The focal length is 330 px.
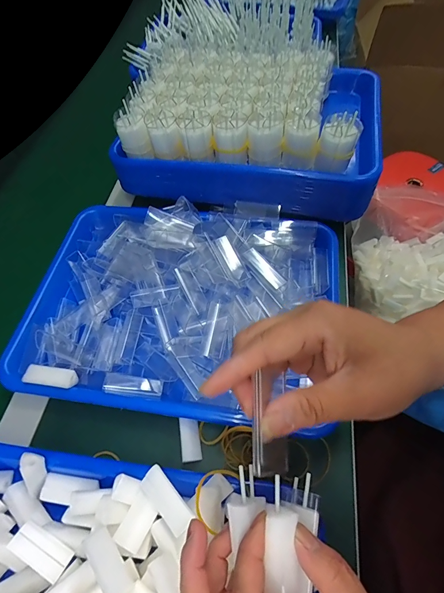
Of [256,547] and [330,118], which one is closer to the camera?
[256,547]

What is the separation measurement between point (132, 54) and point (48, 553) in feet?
2.290

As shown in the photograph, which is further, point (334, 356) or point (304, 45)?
point (304, 45)

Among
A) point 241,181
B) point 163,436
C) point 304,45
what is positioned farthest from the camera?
point 304,45

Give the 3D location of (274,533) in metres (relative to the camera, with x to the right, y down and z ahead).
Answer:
(0.028, 0.126, 0.173)

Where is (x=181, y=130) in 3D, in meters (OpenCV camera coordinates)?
(-0.046, -0.188, 0.371)

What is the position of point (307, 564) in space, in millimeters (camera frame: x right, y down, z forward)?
(44, 137, 167)

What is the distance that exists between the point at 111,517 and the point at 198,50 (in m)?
0.551

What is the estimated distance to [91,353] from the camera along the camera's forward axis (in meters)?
0.338

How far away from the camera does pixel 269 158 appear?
15.21 inches

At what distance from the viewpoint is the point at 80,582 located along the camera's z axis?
23.4cm

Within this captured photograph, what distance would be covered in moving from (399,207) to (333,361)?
0.825m

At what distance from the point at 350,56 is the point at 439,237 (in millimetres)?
720

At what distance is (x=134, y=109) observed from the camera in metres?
0.395

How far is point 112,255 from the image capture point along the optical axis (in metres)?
0.386

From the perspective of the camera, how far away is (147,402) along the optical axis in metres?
0.304

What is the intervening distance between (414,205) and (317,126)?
0.591 m

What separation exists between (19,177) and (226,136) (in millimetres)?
346

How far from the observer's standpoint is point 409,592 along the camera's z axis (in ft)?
0.728

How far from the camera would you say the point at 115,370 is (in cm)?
32.5

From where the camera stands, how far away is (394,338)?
0.186 meters

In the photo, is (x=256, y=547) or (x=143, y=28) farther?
(x=143, y=28)

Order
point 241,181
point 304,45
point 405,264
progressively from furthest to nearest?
point 405,264 → point 304,45 → point 241,181
